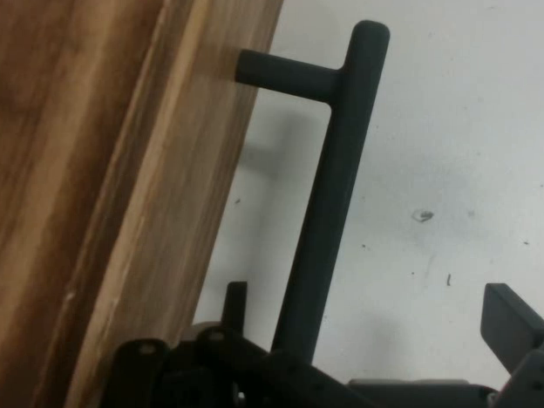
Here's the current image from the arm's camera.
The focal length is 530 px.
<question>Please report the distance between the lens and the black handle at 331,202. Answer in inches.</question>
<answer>I'd say 8 in.</answer>
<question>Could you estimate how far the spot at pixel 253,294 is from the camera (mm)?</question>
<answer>The depth is 257 mm.</answer>
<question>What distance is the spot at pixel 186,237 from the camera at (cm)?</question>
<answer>20 cm, roughly.</answer>
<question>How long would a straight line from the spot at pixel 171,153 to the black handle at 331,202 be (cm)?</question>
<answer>Around 7 cm.</answer>
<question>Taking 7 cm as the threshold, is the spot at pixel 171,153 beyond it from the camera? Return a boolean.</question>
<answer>True</answer>
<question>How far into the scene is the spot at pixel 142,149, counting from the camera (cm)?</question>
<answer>That's 14 cm.</answer>
